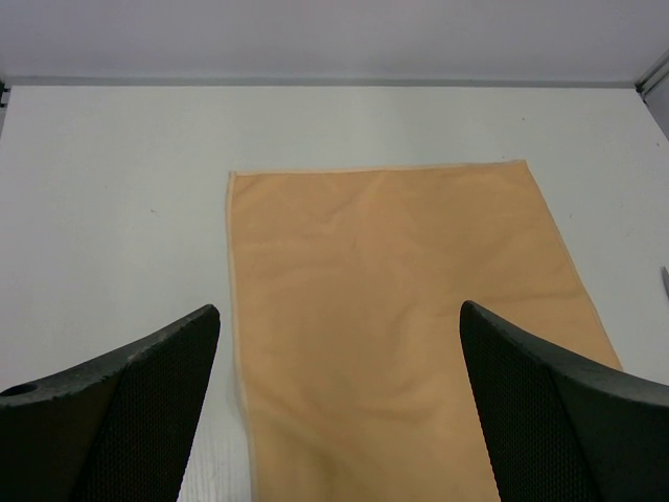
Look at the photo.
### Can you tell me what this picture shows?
A tan-orange piece of cloth is spread out on a plain white surface.

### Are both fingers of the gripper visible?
Yes, one shows at each lower corner.

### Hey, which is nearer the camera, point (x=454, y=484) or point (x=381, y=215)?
point (x=454, y=484)

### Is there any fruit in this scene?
No, none in view.

